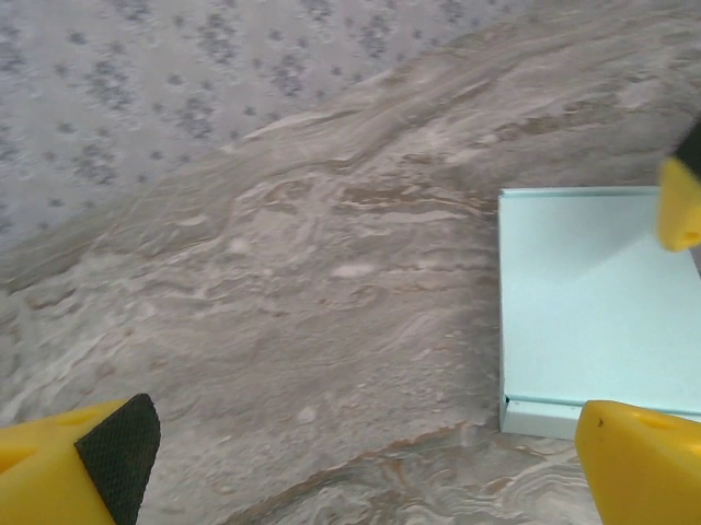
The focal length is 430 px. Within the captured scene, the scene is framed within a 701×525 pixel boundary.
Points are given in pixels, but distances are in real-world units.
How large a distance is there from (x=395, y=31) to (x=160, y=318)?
42.2cm

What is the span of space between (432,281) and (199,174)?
0.291m

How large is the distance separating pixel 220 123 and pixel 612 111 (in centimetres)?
40.2

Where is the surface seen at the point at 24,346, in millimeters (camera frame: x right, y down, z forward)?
(-277, 69, 355)

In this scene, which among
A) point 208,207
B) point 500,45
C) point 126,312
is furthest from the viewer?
point 500,45

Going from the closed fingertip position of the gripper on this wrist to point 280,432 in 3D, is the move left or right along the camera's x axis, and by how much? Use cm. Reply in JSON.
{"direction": "left", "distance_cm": 4.7}

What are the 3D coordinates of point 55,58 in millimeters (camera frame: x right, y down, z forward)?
(-270, -184, 382)

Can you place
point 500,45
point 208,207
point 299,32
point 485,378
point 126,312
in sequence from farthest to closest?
point 500,45
point 299,32
point 208,207
point 126,312
point 485,378

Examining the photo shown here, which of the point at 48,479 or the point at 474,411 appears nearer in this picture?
the point at 48,479

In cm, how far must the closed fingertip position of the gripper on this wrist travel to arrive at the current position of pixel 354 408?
18.0

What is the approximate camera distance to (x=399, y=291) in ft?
1.028

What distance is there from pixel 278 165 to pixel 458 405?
29.9cm

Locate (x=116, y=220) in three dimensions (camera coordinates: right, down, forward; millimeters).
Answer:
(-247, -44, 441)

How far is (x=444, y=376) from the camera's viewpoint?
26.6cm

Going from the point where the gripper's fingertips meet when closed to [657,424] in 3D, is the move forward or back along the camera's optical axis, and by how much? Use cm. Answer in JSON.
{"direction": "back", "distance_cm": 1.7}

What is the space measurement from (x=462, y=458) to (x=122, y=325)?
0.280m

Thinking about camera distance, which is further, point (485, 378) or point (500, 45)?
point (500, 45)

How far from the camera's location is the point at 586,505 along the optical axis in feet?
0.685

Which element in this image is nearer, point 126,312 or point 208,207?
point 126,312

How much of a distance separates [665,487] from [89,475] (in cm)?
9.5

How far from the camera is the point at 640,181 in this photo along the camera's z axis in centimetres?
33.1

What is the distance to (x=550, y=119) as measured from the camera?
0.400 metres

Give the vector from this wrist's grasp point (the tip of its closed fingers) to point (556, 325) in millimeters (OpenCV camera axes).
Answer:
(105, -2, 134)

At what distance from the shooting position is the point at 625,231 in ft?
0.833

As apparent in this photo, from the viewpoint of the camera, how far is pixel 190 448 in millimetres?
270

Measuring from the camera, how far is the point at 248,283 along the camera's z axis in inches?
13.68

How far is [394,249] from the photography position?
1.112 feet
